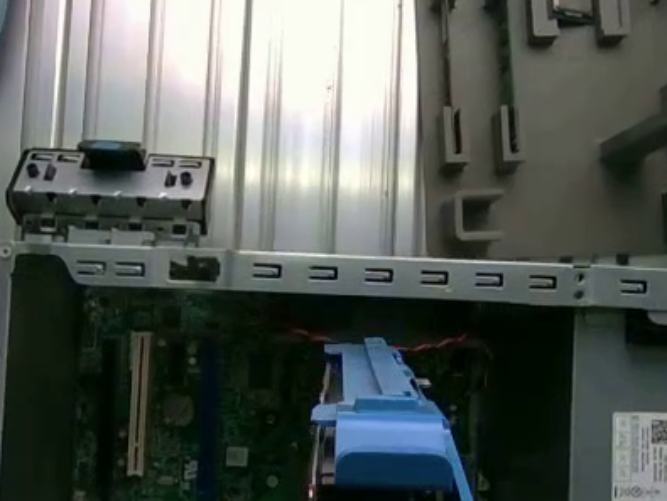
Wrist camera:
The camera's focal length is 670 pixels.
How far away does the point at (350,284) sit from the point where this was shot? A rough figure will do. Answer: Estimated at 26 cm.
